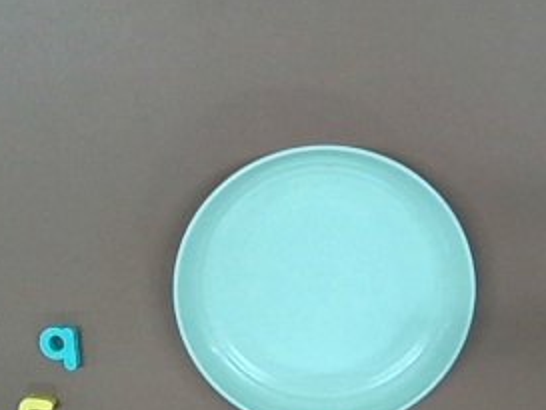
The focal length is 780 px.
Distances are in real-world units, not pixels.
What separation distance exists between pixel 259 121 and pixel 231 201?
55 mm

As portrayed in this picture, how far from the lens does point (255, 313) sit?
531 millimetres

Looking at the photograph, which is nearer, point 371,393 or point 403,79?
point 403,79

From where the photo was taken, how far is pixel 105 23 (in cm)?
50.4

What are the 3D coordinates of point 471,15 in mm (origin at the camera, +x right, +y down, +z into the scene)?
(124, -118, 488)

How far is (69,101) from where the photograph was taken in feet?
1.691

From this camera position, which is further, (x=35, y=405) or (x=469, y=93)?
(x=35, y=405)

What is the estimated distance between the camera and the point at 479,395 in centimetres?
53.6

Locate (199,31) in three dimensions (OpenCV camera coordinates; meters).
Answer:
(-0.045, -0.108, 0.501)

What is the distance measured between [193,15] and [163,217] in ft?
0.430

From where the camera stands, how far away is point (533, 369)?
52.9 centimetres

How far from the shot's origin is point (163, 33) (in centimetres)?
50.3

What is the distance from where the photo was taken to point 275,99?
506mm

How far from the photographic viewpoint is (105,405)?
0.556 m

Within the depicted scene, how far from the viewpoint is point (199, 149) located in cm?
51.5

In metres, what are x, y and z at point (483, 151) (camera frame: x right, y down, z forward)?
(0.138, -0.035, 0.503)

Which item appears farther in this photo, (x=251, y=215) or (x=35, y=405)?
(x=35, y=405)

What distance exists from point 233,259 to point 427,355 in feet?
0.485

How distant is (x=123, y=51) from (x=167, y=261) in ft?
0.456

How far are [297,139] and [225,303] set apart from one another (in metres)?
0.121

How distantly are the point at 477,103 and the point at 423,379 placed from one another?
0.616 ft
